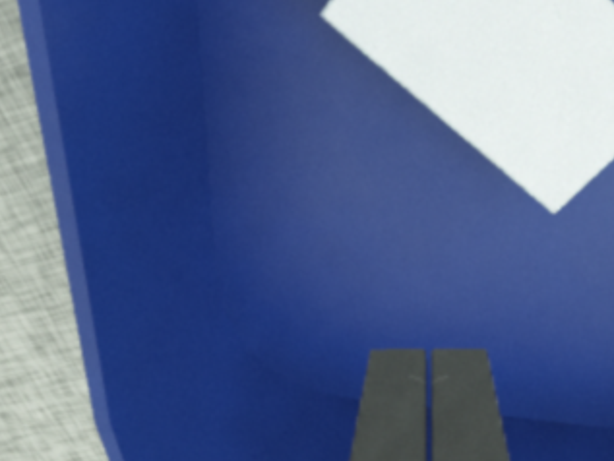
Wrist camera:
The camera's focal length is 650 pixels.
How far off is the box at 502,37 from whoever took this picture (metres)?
The depth is 0.138 metres.
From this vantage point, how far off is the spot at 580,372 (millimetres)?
Depth: 199 millimetres.
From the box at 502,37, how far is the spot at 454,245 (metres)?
Somewhere around 0.070 metres.
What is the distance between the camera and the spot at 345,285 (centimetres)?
Maybe 20.5 centimetres.
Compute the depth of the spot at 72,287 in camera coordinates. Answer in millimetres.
141 millimetres from the camera.
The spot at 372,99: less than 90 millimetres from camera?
Nope
